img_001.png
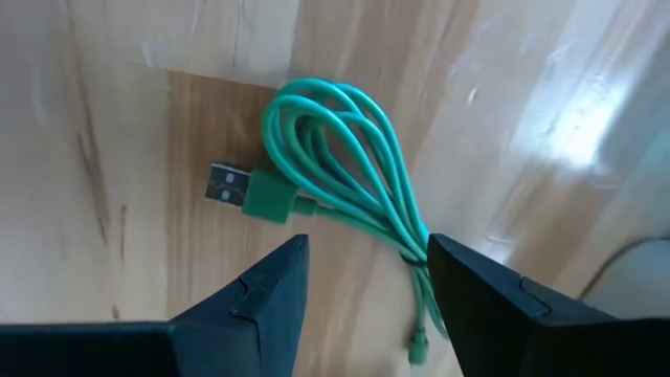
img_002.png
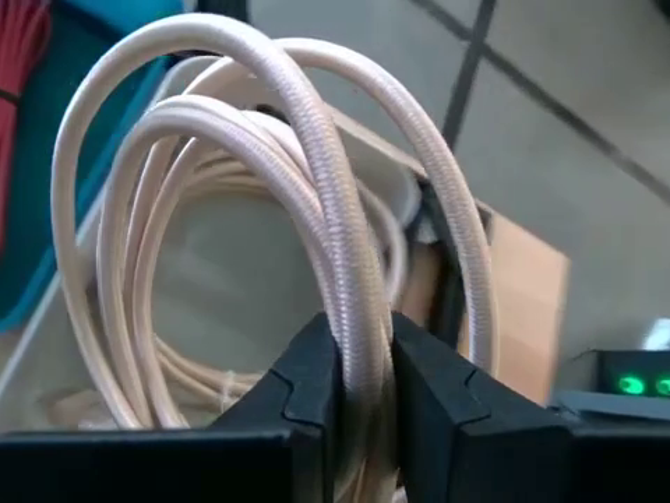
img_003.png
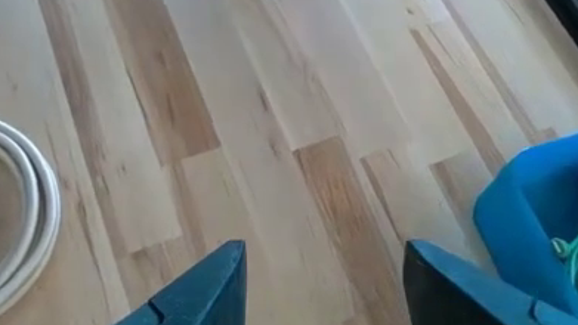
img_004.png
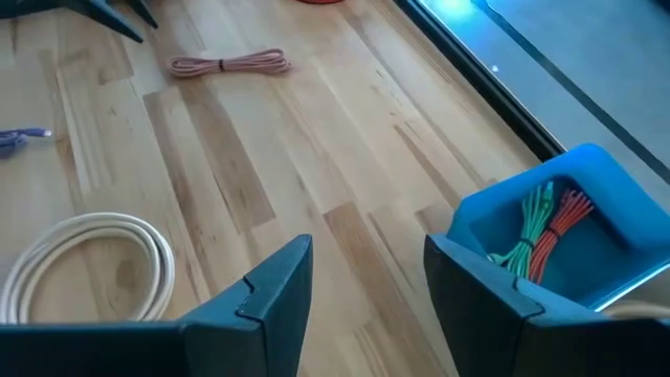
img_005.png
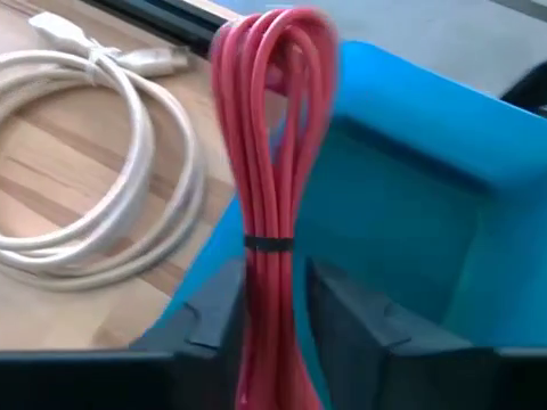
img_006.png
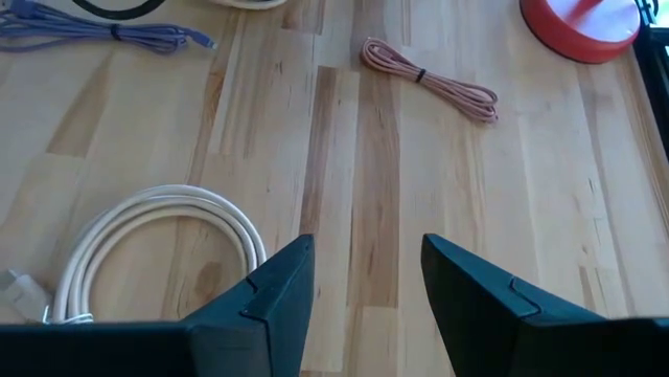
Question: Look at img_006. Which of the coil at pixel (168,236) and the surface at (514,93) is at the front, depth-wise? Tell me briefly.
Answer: The coil at pixel (168,236).

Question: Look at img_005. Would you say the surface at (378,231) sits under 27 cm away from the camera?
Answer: Yep.

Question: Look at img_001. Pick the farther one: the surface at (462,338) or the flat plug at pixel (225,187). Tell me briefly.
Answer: The flat plug at pixel (225,187) is deeper.

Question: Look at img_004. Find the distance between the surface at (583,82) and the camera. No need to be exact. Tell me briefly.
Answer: Maybe 176 cm.

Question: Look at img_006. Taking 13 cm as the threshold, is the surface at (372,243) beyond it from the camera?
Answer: Yep.

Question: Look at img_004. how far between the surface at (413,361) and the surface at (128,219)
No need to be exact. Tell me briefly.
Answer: ~31 cm

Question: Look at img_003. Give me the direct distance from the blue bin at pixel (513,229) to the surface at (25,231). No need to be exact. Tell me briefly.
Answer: Around 29 cm.

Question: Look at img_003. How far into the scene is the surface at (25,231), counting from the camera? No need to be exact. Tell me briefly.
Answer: Approximately 28 cm.

